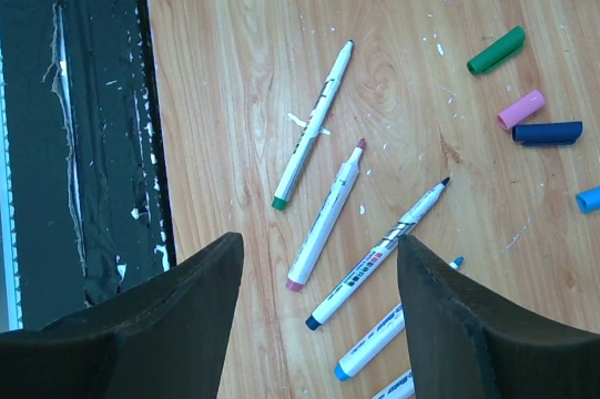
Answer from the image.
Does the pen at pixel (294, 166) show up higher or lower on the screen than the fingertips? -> higher
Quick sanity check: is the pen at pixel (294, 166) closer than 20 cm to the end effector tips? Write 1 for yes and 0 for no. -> 1
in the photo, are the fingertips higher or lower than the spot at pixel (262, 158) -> lower
